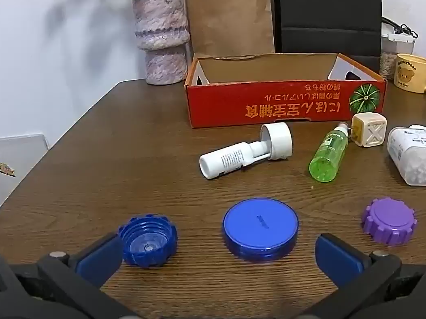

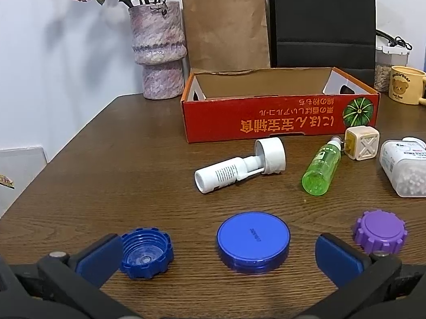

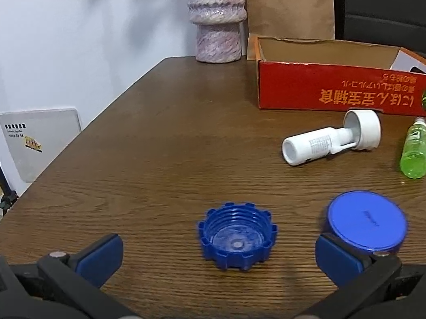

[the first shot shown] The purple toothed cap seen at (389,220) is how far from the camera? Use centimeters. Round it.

~24 centimetres.

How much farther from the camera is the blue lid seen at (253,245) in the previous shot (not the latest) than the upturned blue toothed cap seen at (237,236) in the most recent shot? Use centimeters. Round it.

5 centimetres.

